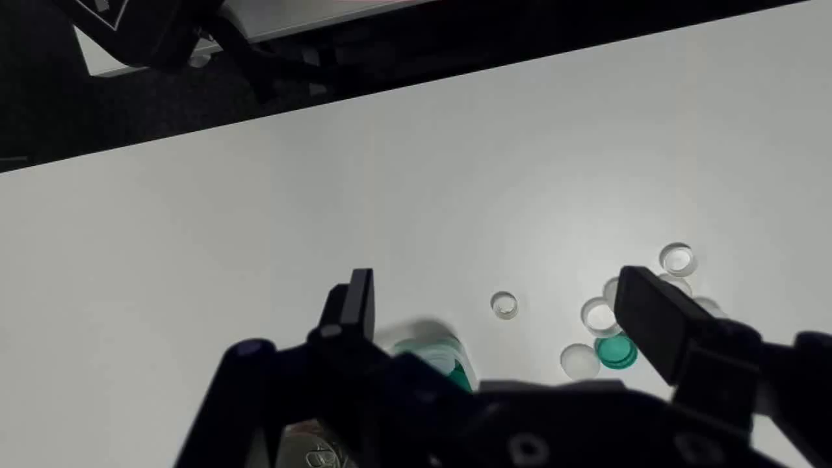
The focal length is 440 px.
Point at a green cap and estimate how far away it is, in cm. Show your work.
Position in the image: (617, 351)
Opposite edges: (612, 336), (621, 369)
Size in the image = √((621 − 612)² + (369 − 336)²) = 34 px
Real size ≈ 4.0 cm
Depth = focal length × real size / size in the image = 440 × 4.0 / 34 = 51.8 cm
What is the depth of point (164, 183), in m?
0.525
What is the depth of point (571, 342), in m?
0.495
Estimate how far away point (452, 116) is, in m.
0.455
